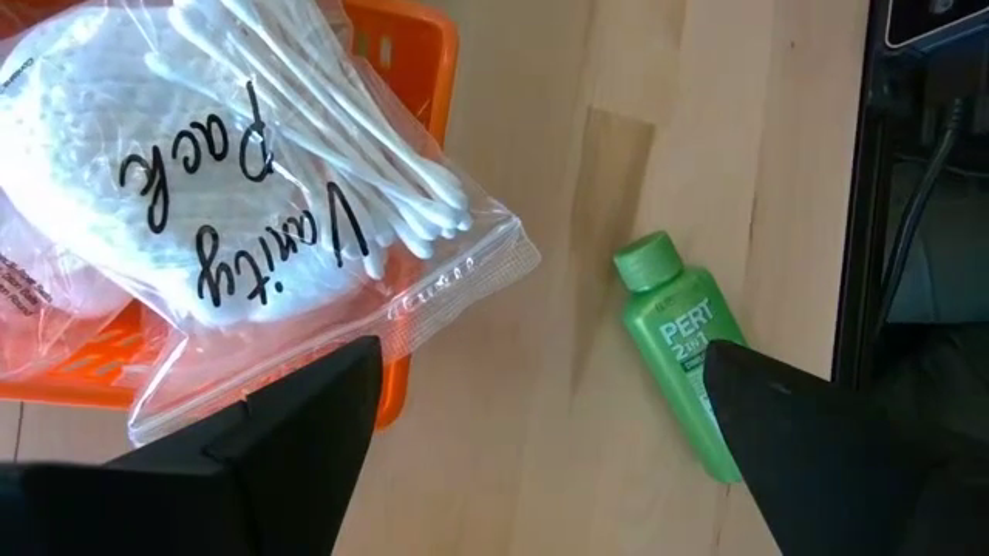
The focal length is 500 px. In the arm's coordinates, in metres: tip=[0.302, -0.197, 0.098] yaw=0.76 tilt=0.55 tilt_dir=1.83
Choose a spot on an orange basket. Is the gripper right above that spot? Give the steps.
Orange basket: at (418, 70)
Spot straight below the gripper: (459, 361)
Gap right in the image ≈ -0.025 m
Gap up in the image ≈ 0.085 m
Image right, in the arm's axes = (cos(yaw), sin(yaw)) = (cos(0.76), sin(0.76)) = (0.725, 0.689)
Image up, in the arm's axes = (-sin(yaw), cos(yaw)) = (-0.689, 0.725)
Move = gap right × image right + gap up × image up = -0.025 × (0.725, 0.689) + 0.085 × (-0.689, 0.725) = (-0.077, 0.044) m
Goal = tip + move = (0.302, -0.197) + (-0.077, 0.044) = (0.225, -0.153) m
Distance to move = √((-0.077)² + 0.044²) = 0.089 m
Lined up (within 0.02 m)? 0.089 ≥ 0.02, so no
